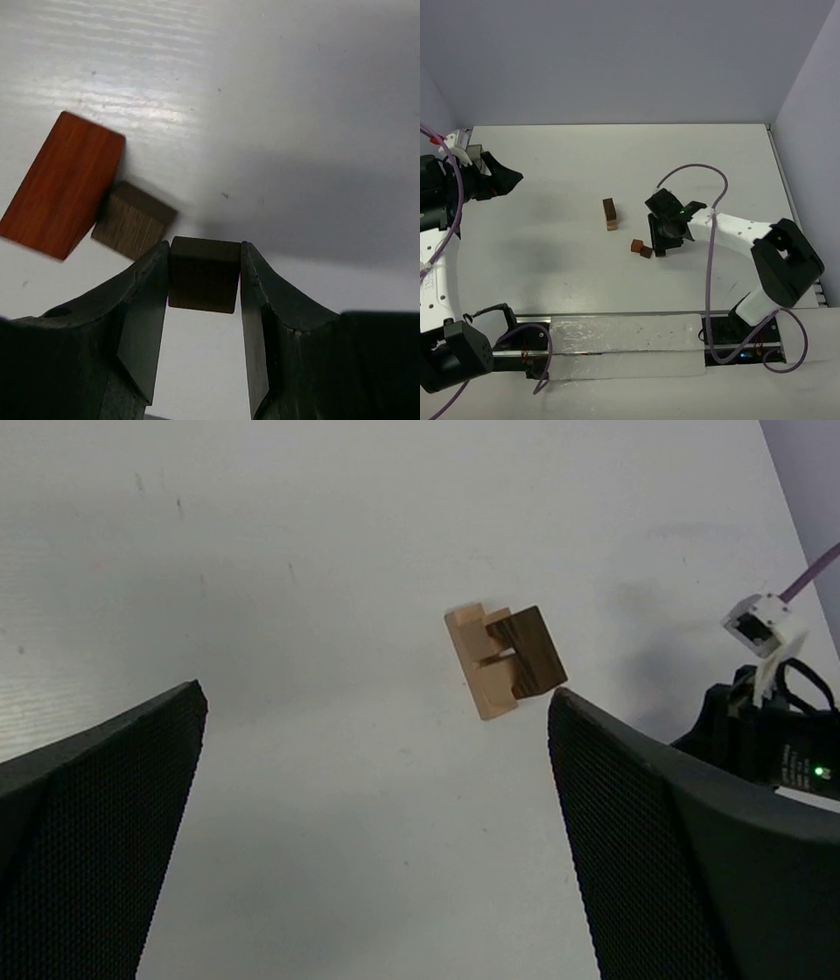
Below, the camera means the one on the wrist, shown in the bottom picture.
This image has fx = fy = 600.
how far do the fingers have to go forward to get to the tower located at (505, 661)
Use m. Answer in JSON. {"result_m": 0.182}
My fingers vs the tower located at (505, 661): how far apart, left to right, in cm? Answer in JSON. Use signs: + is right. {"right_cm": 8.4}
